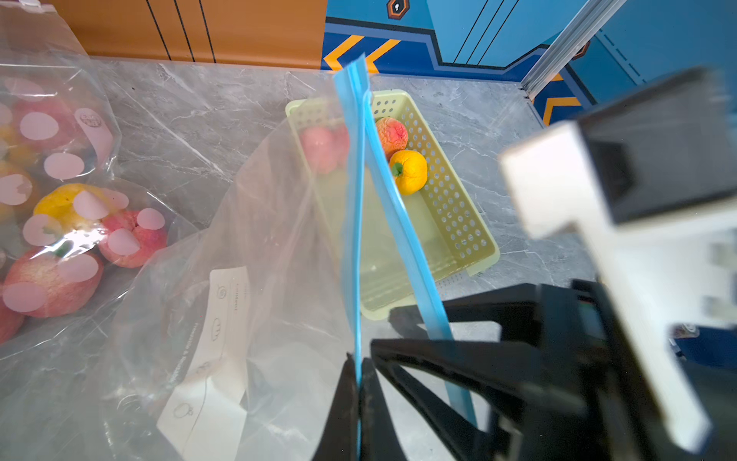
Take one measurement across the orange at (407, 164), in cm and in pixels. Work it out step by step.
True span ≈ 6.5 cm
Opposite edges: (402, 150), (417, 190)
Span in pixels = √((417 - 402)² + (190 - 150)²) = 43 px
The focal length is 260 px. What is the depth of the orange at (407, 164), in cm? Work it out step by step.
Depth = focal length · true span / span in pixels = 260 · 6.5 / 43 = 39.3 cm
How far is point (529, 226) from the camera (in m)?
0.080
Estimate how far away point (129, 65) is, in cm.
41.8
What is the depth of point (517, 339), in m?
0.128
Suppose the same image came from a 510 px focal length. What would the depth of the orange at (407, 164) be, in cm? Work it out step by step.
Depth = focal length · true span / span in pixels = 510 · 6.5 / 43 = 77.1 cm
